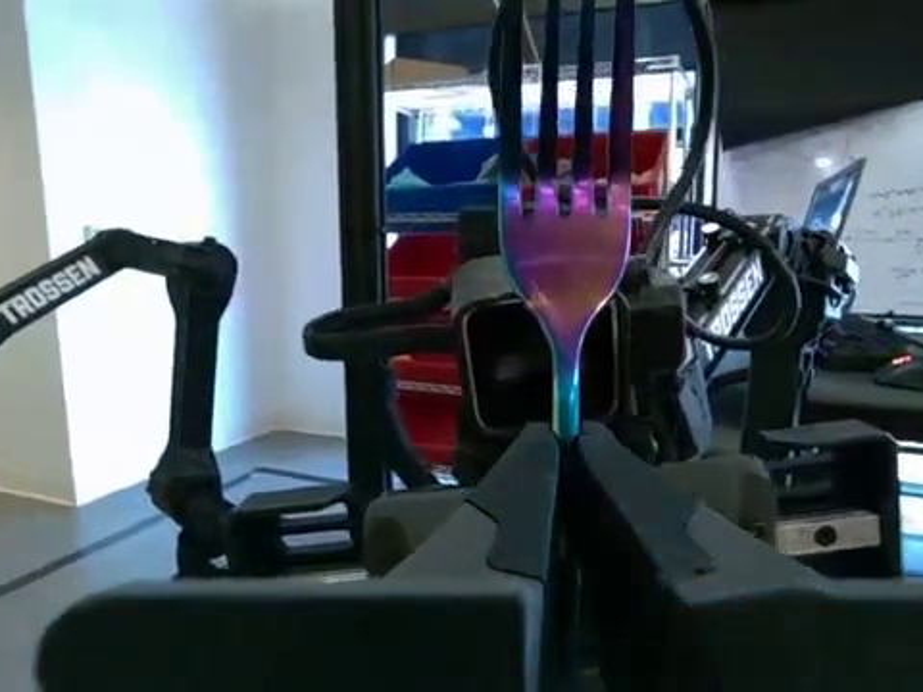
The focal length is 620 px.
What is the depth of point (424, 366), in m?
2.39
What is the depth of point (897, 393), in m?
0.75
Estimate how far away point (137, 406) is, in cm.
271.9
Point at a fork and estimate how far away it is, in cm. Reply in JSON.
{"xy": [566, 239], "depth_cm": 10.8}
